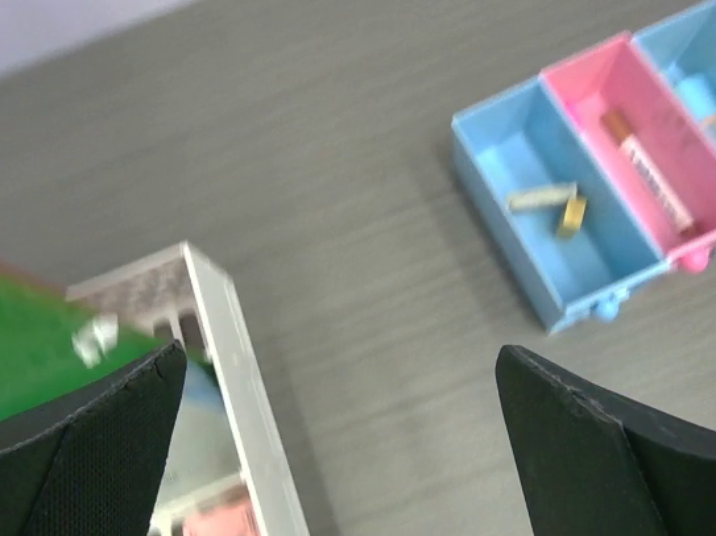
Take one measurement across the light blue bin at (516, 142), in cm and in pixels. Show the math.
True size ≈ 18.5 cm
Edges: (493, 99), (616, 313)
Size in the image = sqrt((616 - 493)^2 + (313 - 99)^2) = 247 px
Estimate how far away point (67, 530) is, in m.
0.086
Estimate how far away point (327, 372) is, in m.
0.418
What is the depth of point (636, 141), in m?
0.418
